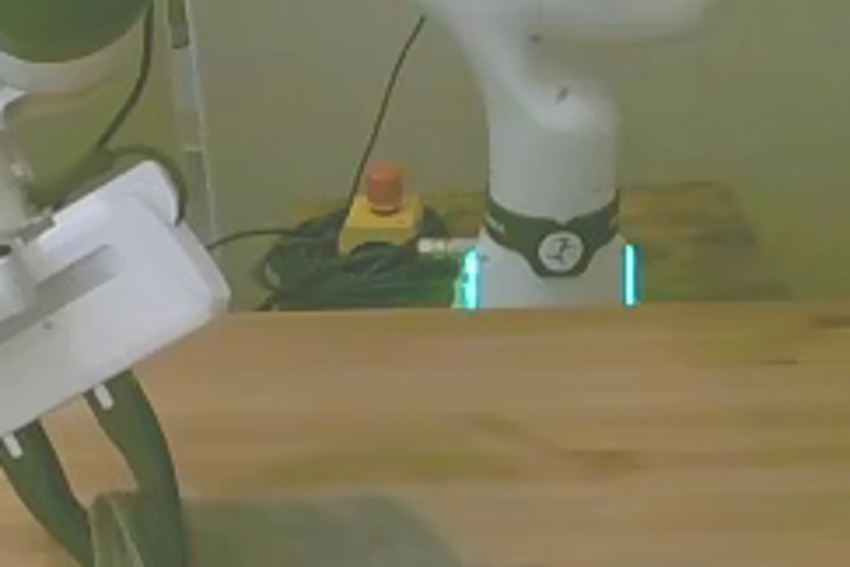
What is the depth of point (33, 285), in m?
0.639
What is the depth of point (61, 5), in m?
0.559
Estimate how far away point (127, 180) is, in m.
0.633
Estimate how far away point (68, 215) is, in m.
0.627
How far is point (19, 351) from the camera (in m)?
0.644
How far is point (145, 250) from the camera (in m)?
0.623
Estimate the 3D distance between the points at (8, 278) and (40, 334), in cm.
2.9
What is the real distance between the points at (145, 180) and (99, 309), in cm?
6.3
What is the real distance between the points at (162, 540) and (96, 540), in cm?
4.1
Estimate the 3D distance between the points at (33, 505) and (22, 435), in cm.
3.5
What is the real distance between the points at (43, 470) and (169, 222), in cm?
13.6
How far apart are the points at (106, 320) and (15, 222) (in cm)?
6.0
